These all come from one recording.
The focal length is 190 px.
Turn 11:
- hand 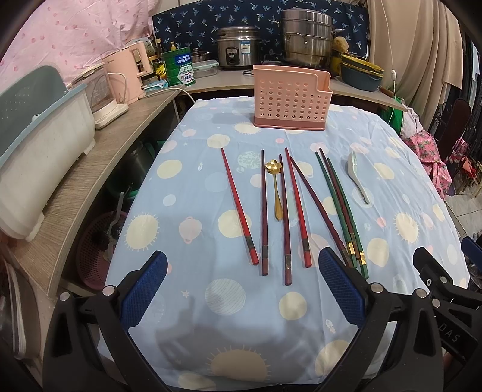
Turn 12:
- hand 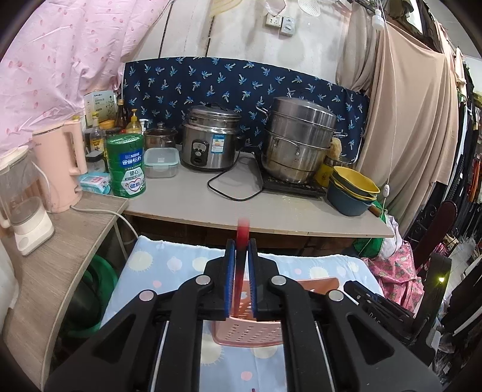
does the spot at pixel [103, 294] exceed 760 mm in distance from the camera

no

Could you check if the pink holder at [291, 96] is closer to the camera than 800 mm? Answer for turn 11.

yes

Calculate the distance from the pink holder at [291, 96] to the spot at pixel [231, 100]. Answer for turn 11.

roughly 260 mm

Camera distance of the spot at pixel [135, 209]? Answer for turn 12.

roughly 487 mm

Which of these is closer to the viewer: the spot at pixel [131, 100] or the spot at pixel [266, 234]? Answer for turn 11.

the spot at pixel [266, 234]

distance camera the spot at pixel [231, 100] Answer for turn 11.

roughly 552 mm

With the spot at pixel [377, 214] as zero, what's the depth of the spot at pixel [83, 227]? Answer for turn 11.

roughly 232 mm

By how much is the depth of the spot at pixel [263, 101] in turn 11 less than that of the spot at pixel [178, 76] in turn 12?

406 mm

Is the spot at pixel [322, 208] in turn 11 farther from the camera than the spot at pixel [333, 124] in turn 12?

no

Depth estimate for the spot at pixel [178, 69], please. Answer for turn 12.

roughly 763 mm

